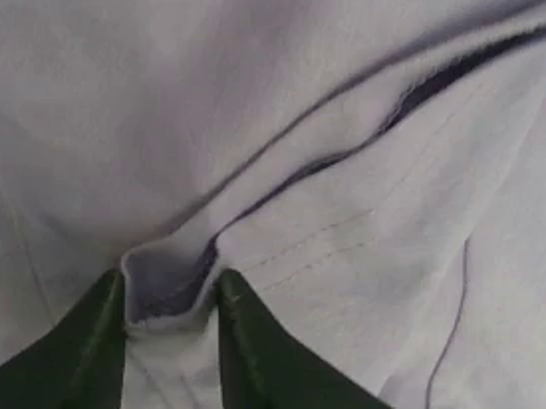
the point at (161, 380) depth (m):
0.16
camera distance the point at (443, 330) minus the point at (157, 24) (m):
0.04
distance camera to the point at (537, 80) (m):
0.16
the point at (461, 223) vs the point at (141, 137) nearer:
point at (141, 137)
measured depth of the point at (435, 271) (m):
0.17
